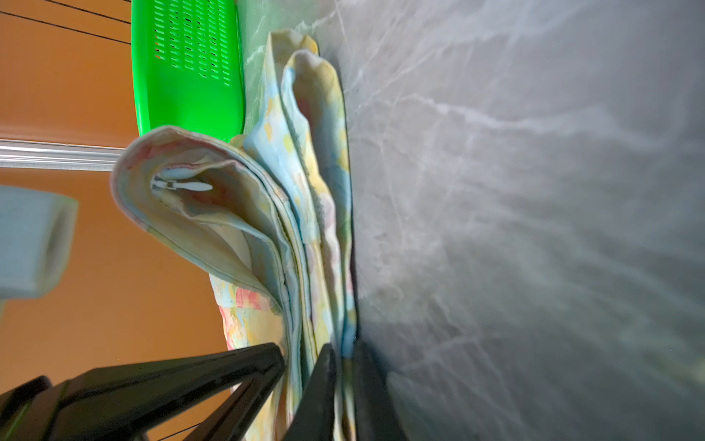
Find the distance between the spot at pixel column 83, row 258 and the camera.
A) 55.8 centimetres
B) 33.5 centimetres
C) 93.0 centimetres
A) 55.8 centimetres
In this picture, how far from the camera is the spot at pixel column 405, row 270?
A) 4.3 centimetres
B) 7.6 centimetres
B) 7.6 centimetres
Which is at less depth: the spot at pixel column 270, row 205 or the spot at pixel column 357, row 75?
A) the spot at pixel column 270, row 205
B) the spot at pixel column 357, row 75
B) the spot at pixel column 357, row 75
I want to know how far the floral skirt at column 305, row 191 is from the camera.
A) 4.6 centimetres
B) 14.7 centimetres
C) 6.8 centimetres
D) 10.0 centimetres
D) 10.0 centimetres
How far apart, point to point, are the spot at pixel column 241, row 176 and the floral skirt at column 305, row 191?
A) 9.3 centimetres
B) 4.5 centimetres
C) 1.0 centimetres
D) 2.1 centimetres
B) 4.5 centimetres
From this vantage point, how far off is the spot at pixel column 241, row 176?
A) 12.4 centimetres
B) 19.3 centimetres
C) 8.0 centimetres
A) 12.4 centimetres
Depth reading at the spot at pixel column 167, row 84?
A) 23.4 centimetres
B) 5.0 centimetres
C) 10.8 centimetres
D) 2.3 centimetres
A) 23.4 centimetres
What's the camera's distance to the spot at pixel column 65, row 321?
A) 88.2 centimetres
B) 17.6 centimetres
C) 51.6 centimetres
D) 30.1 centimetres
C) 51.6 centimetres
